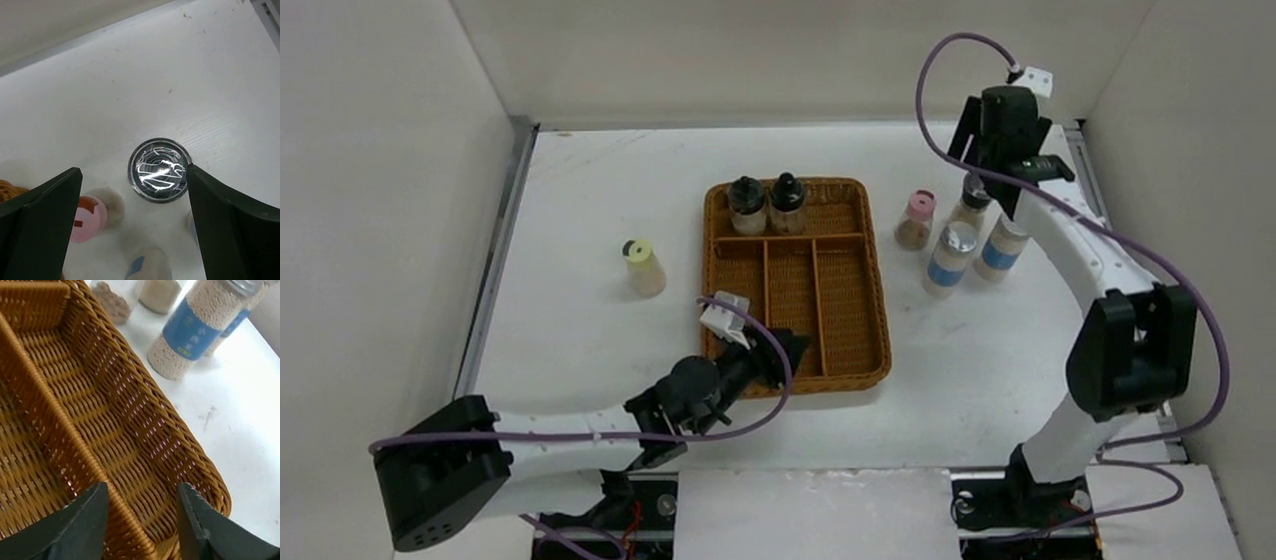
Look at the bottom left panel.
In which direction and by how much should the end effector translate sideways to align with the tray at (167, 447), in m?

0.02 meters to the right or so.

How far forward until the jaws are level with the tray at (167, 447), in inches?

5 inches from the fingertips.

